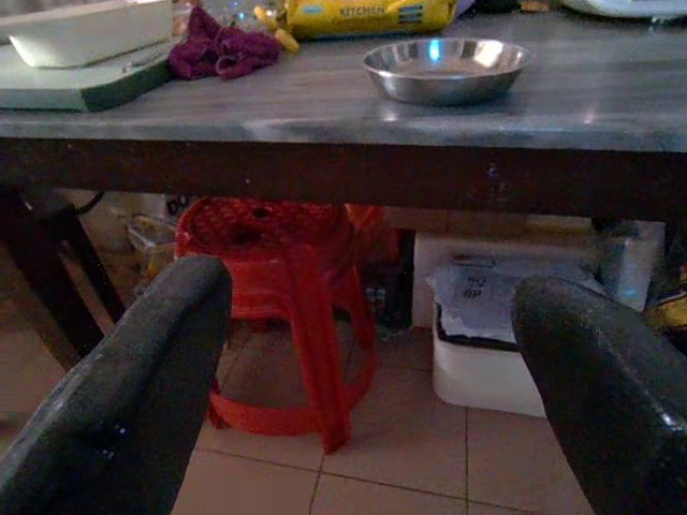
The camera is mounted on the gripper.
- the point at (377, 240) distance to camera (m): 1.04
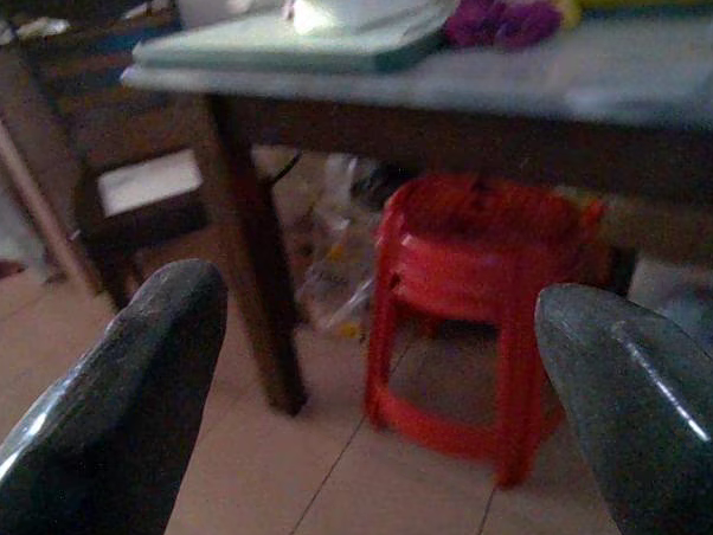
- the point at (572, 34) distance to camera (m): 0.53
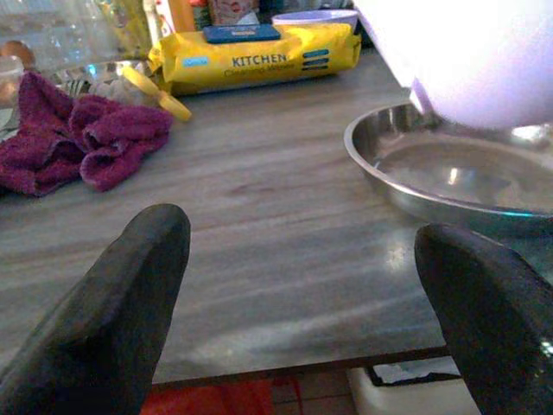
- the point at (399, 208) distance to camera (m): 0.20
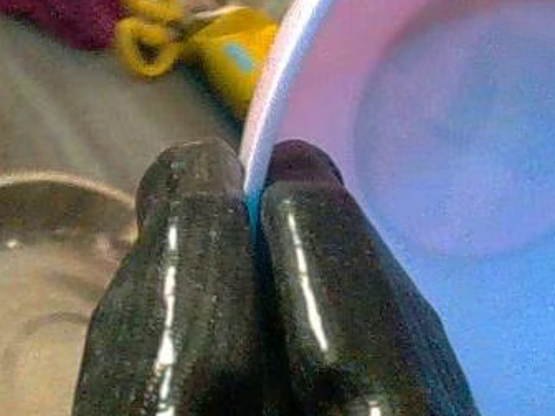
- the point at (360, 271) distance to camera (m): 0.07
